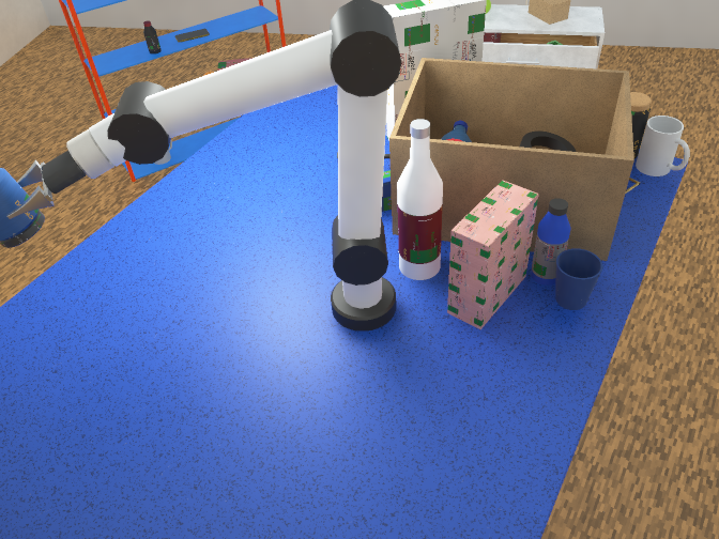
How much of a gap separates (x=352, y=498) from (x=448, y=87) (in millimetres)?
855

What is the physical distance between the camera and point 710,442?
6.511 ft

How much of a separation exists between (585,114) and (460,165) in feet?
1.193

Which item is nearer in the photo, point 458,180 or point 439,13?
point 458,180

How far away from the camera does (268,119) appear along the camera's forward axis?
164.3 centimetres

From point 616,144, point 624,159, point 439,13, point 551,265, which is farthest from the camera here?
point 439,13

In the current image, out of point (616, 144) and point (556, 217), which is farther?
point (616, 144)

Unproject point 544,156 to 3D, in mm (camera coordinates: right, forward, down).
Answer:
(304, 1100, -186)

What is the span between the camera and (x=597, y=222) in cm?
116.3

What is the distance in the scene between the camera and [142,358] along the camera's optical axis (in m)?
1.114

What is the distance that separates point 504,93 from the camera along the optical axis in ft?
4.449

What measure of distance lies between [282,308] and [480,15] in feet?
2.358

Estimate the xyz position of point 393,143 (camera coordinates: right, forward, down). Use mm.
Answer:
(58, 1158, -218)

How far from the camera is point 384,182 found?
130.9 cm

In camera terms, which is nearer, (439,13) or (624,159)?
(624,159)

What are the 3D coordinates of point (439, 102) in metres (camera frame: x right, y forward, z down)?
(0.168, 1.407, -0.353)

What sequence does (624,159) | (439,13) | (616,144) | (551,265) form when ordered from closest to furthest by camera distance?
(624,159) → (551,265) → (616,144) → (439,13)

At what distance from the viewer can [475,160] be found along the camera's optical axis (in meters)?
1.139

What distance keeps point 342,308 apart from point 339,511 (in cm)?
34.2

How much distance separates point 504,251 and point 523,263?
0.121 metres

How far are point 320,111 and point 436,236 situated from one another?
647 mm

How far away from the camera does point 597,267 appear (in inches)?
43.40

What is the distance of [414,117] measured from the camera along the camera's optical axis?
4.315 ft
